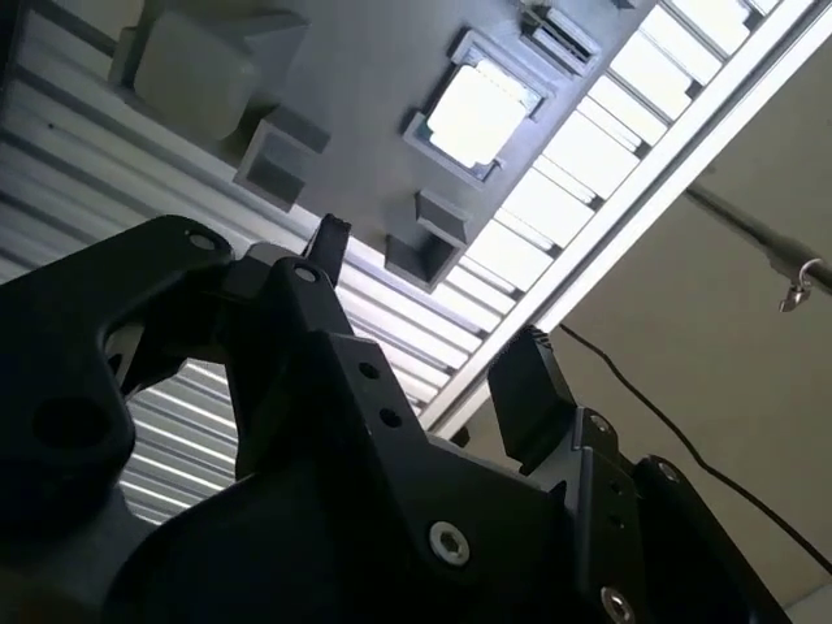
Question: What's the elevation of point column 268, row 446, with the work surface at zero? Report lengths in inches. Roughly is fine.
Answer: Around 10in.

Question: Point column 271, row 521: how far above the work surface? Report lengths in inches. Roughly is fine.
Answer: Around 11in.

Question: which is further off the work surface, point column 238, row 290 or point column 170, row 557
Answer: Point column 170, row 557.

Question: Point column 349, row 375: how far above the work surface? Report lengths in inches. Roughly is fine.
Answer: Around 10in.

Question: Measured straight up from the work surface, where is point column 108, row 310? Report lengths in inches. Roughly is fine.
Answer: Around 10in.

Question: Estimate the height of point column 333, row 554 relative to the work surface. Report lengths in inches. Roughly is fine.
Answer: Around 11in.

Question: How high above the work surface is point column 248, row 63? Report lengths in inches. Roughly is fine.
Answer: Around 6in.

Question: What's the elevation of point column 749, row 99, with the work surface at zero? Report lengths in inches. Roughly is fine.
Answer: Around 0in.

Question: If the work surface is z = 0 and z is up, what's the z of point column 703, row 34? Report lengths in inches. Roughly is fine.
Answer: Around 0in.

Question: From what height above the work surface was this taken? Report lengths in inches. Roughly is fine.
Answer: Around 12in.

